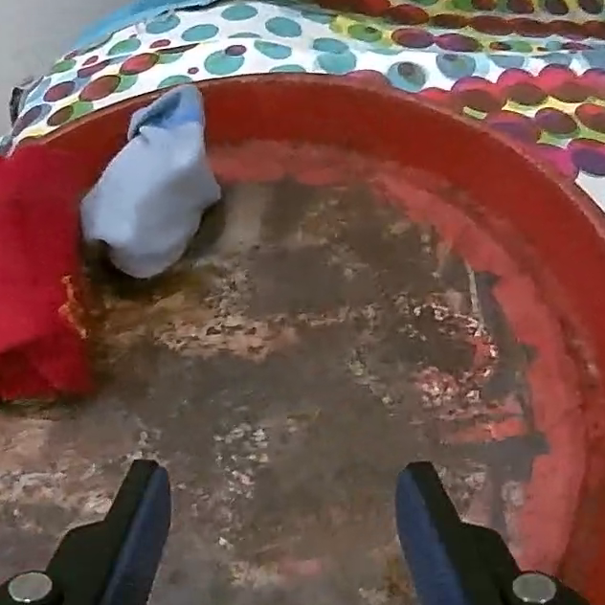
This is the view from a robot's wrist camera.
For the light blue sock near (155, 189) to get to the worn red round tray near (394, 288), it must be dragged across the image to the right.
Carrying the worn red round tray near (394, 288) to the red cloth near (11, 211) means a horizontal move to the left in the frame.
The vertical direction in the picture that takes the worn red round tray near (394, 288) to the light blue sock is up.
